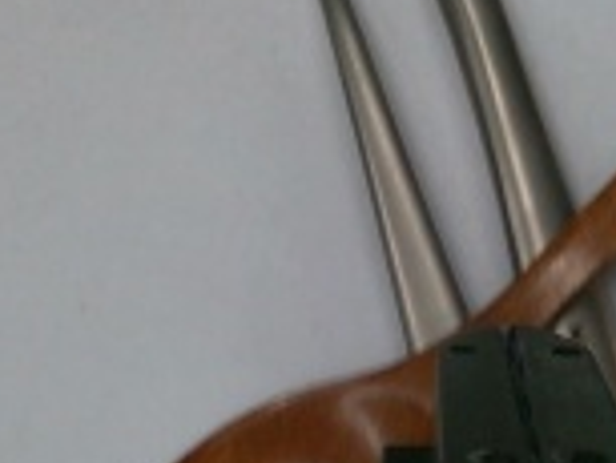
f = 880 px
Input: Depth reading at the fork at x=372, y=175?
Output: The camera is 14.9 centimetres from the fork at x=372, y=175.
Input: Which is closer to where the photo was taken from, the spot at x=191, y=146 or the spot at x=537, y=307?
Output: Should be the spot at x=537, y=307.
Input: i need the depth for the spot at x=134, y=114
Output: Looks like 16.5 centimetres.
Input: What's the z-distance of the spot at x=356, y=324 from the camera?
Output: The spot at x=356, y=324 sits about 13.8 centimetres away.
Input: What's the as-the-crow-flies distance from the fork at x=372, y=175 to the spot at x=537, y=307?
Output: Approximately 3.8 centimetres.
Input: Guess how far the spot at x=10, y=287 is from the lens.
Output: It's roughly 15.3 centimetres from the lens.
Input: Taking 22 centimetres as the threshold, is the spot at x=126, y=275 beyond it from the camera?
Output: Nope
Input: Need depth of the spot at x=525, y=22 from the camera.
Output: About 15.9 centimetres from the camera.
